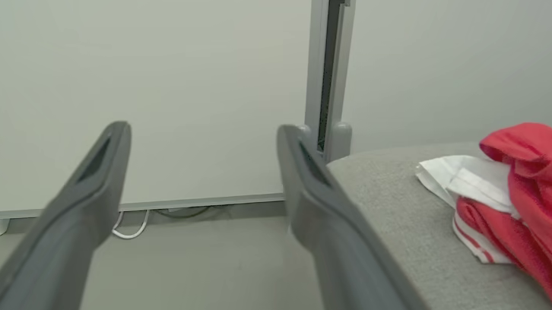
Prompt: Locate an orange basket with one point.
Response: I can't spot any orange basket.

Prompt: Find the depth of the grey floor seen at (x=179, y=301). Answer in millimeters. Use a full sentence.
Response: Seen from the camera, the grey floor seen at (x=179, y=301) lies at a depth of 679mm.

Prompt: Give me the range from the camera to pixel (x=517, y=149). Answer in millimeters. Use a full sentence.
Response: Looking through the camera, pixel (x=517, y=149) is about 304mm away.

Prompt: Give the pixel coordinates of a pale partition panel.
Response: (x=65, y=34)

